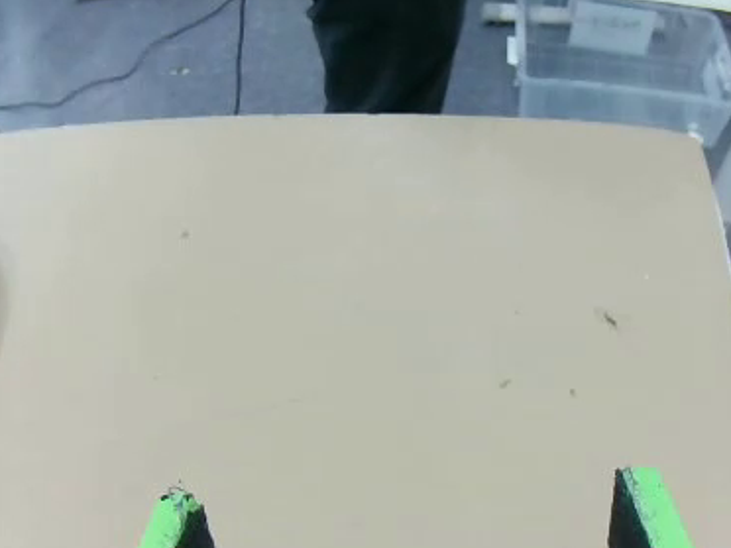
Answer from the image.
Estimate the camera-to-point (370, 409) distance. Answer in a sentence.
Point (370, 409) lies at roughly 333 millimeters from the camera.
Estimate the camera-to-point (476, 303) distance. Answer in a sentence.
Point (476, 303) lies at roughly 359 millimeters from the camera.
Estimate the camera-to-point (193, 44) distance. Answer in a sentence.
Point (193, 44) lies at roughly 1796 millimeters from the camera.
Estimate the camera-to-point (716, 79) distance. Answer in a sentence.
Point (716, 79) lies at roughly 1544 millimeters from the camera.
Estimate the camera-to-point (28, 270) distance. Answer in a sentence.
Point (28, 270) lies at roughly 394 millimeters from the camera.
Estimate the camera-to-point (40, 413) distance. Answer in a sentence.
Point (40, 413) lies at roughly 345 millimeters from the camera.
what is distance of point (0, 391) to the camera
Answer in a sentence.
Measured from the camera, point (0, 391) is 353 millimeters away.
